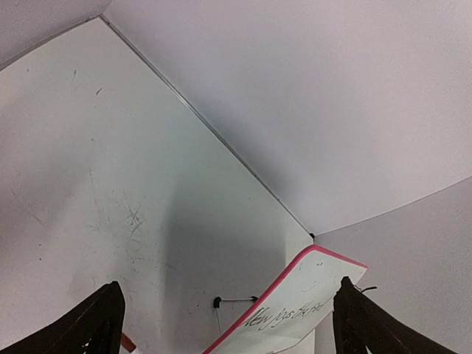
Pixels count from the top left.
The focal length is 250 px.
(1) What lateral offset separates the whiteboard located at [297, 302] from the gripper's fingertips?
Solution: right by 4.1in
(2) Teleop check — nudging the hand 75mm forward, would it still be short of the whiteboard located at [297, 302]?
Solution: yes
